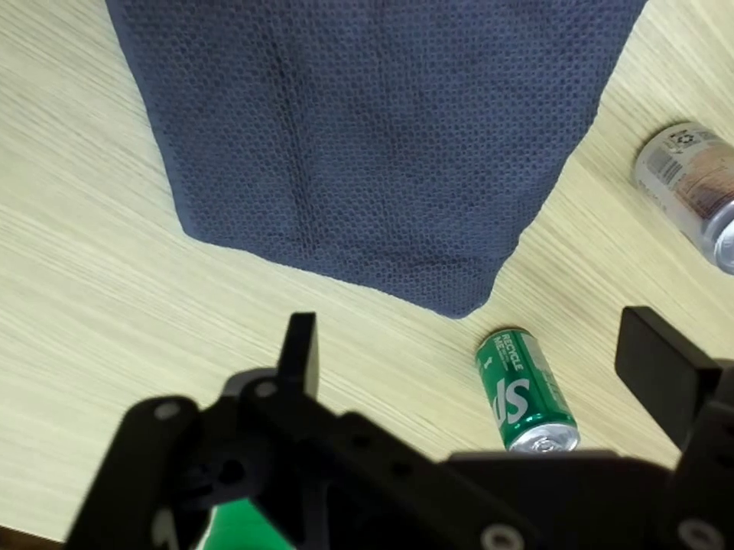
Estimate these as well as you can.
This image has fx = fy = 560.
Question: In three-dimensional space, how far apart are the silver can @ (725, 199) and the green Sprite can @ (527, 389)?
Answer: 0.192 meters

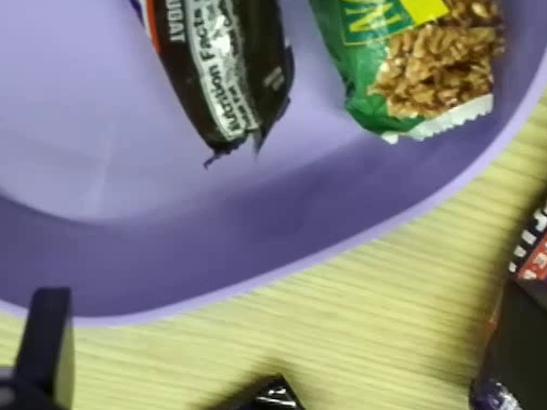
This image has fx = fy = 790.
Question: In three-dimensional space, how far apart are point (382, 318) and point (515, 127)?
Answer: 0.090 meters

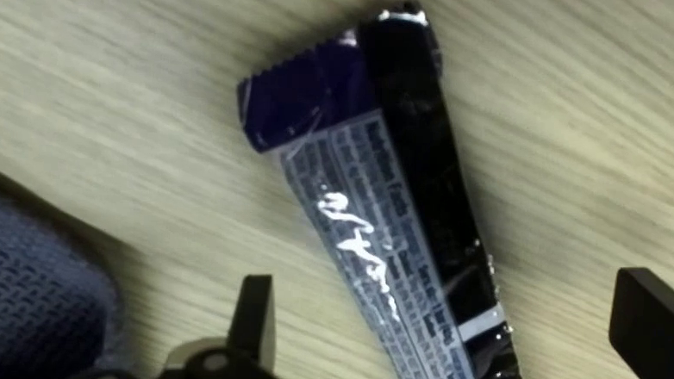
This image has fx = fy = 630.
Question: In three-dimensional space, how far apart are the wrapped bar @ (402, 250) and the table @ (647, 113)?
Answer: 0.067 meters

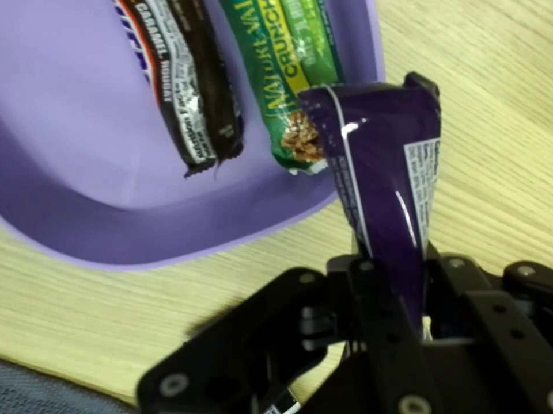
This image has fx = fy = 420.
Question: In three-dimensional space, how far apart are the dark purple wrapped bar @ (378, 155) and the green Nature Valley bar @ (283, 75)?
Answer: 0.067 meters

